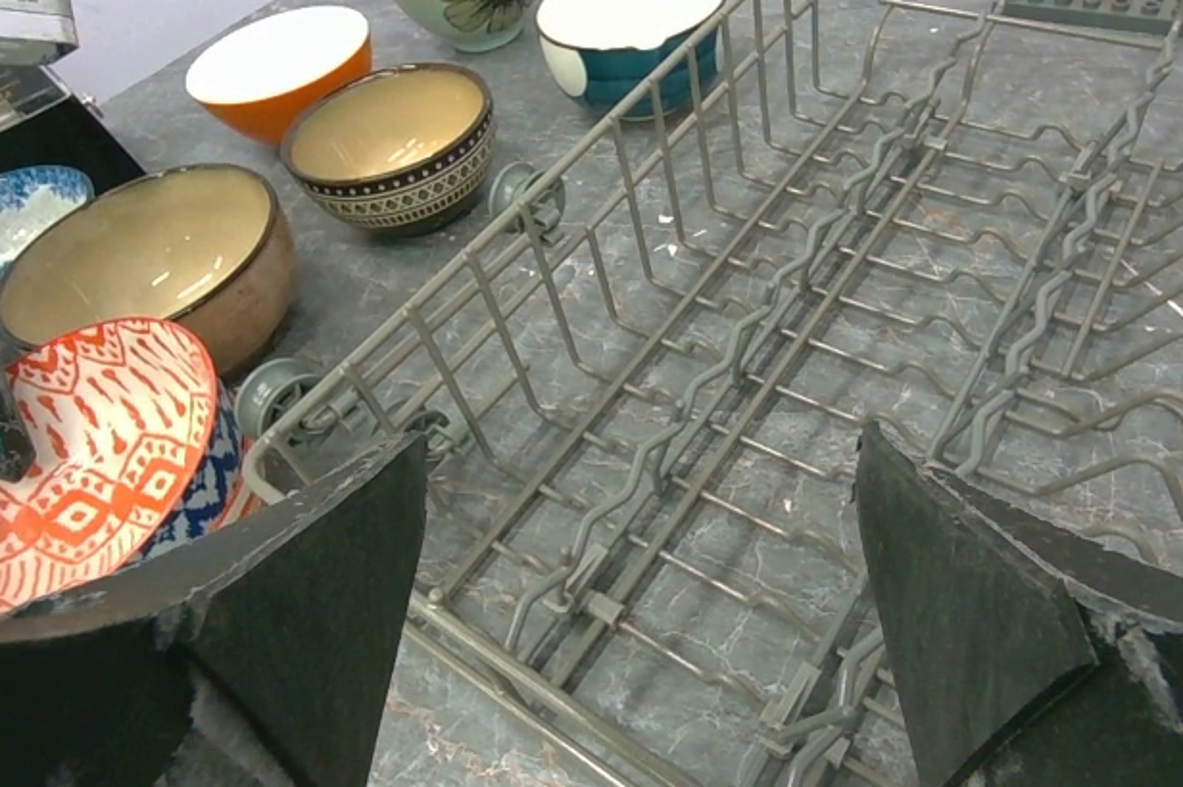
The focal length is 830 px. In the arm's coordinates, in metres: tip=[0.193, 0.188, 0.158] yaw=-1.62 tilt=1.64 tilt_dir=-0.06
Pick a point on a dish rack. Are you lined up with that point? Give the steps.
Dish rack: at (943, 238)
Going straight down, the gripper lands at: (721, 737)
Error right in the picture ≈ 0.117 m
Error up in the picture ≈ 0.217 m
Picture right, in the arm's axes = (cos(yaw), sin(yaw)) = (cos(-1.62), sin(-1.62)) = (-0.049, -0.999)
Picture up, in the arm's axes = (-sin(yaw), cos(yaw)) = (0.999, -0.049)
Move = error right × picture right + error up × picture up = 0.117 × (-0.049, -0.999) + 0.217 × (0.999, -0.049) = (0.211, -0.128) m
Target = tip + move = (0.193, 0.188) + (0.211, -0.128) = (0.404, 0.060) m
Distance to move = √(0.211² + (-0.128)²) = 0.247 m
Lined up (within 0.02 m)? 0.247 ≥ 0.02, so no
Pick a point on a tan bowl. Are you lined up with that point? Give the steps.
Tan bowl: at (175, 252)
Going straight down, the gripper lands at: (721, 737)
Error right in the picture ≈ -0.267 m
Error up in the picture ≈ 0.243 m
Picture right, in the arm's axes = (cos(yaw), sin(yaw)) = (cos(-1.62), sin(-1.62)) = (-0.049, -0.999)
Picture up, in the arm's axes = (-sin(yaw), cos(yaw)) = (0.999, -0.049)
Move = error right × picture right + error up × picture up = -0.267 × (-0.049, -0.999) + 0.243 × (0.999, -0.049) = (0.256, 0.255) m
Target = tip + move = (0.193, 0.188) + (0.256, 0.255) = (0.449, 0.443) m
Distance to move = √(0.256² + 0.255²) = 0.361 m
Lined up (within 0.02 m)? 0.361 ≥ 0.02, so no
